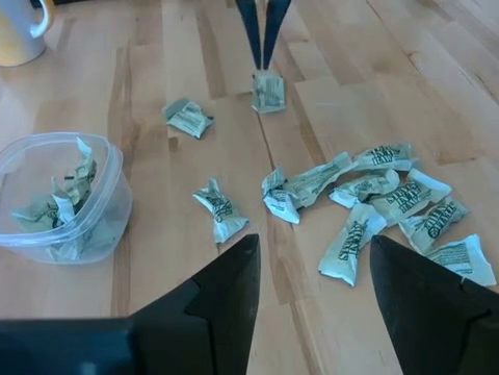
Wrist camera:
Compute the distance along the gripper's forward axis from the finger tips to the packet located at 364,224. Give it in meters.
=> 0.118 meters
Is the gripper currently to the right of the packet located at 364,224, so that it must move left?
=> No
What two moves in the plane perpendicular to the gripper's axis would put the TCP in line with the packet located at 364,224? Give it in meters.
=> Right: 0.044 meters, down: 0.047 meters
